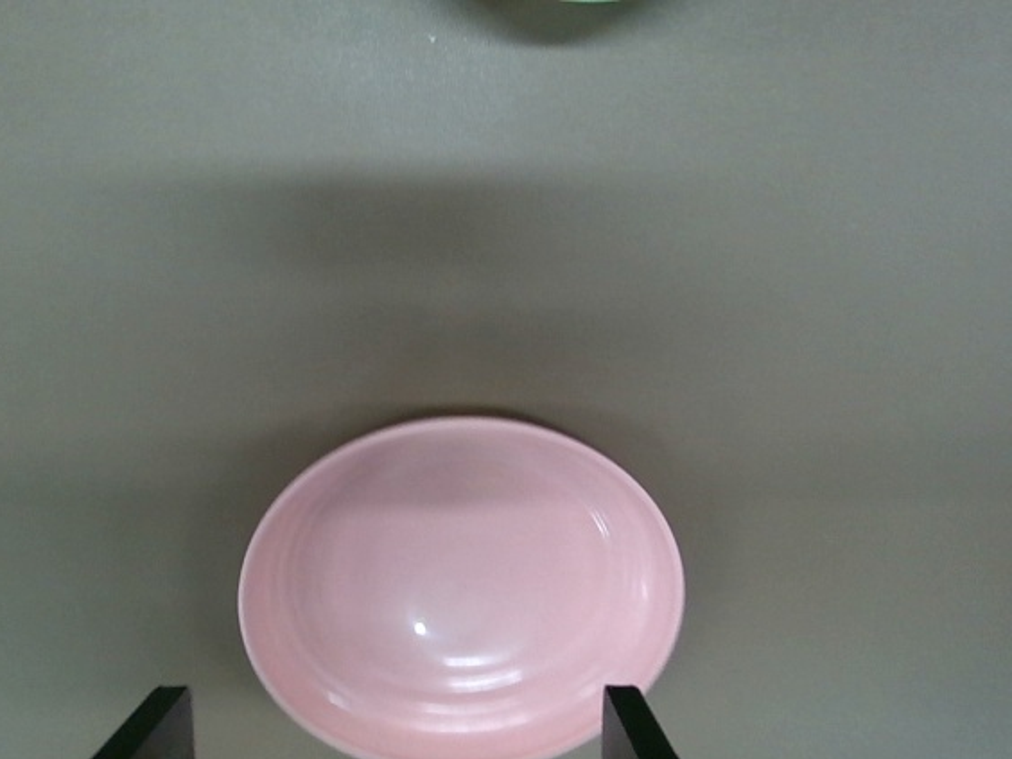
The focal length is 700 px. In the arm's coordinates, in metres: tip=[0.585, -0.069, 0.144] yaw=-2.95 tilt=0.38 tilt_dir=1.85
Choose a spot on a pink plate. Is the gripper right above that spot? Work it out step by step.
Pink plate: pixel (460, 594)
Going straight down, the gripper lands at: (404, 442)
Offset right in the image ≈ 0.023 m
Offset up in the image ≈ -0.086 m
Image right, in the arm's axes = (cos(yaw), sin(yaw)) = (cos(-2.95), sin(-2.95)) = (-0.982, -0.190)
Image up, in the arm's axes = (-sin(yaw), cos(yaw)) = (0.190, -0.982)
Move = offset right × image right + offset up × image up = 0.023 × (-0.982, -0.190) + (-0.086) × (0.190, -0.982) = (-0.039, 0.080) m
Goal = tip + move = (0.585, -0.069) + (-0.039, 0.080) = (0.546, 0.011) m
Length of the move = √((-0.039)² + 0.080²) = 0.089 m
Lined up (within 0.02 m)? 0.089 ≥ 0.02, so no
